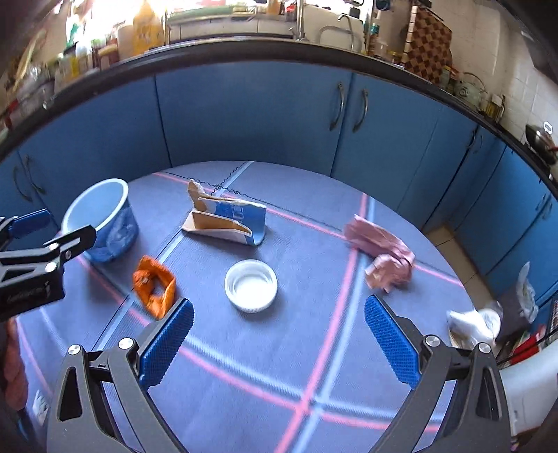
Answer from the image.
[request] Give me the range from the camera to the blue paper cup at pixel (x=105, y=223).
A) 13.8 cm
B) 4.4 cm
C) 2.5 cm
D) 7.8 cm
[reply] A) 13.8 cm
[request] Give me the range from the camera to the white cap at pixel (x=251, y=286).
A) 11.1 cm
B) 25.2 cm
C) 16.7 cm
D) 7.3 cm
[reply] C) 16.7 cm
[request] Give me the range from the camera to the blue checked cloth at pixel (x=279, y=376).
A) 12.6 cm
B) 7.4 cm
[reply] A) 12.6 cm
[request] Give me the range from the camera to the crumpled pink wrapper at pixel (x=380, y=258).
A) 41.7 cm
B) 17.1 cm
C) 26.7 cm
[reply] B) 17.1 cm
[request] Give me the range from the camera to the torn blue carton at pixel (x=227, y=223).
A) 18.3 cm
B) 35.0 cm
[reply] A) 18.3 cm
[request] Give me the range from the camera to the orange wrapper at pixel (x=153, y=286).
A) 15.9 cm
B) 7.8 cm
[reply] A) 15.9 cm
